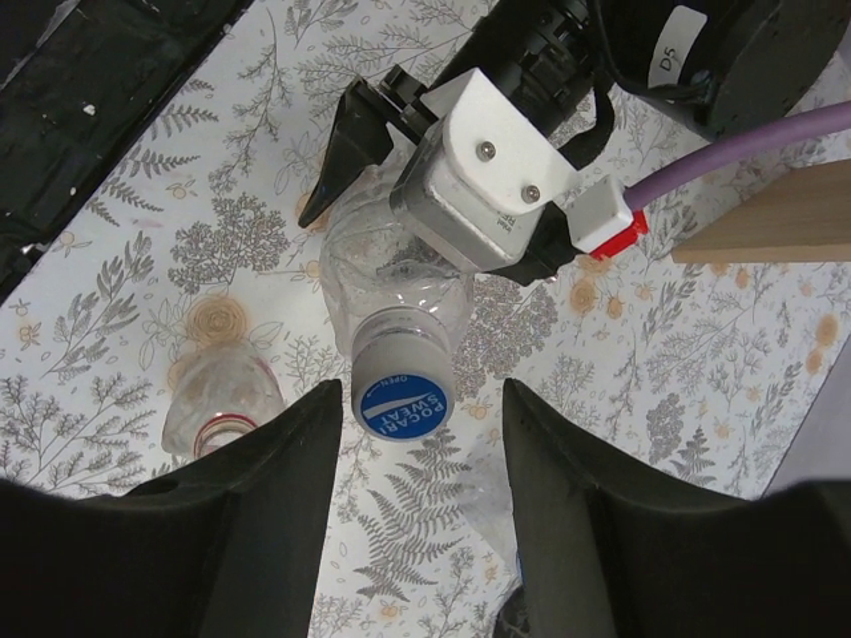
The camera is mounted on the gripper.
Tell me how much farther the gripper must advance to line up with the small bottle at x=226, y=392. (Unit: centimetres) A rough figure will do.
Approximately 6 centimeters.
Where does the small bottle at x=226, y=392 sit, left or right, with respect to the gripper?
Left.
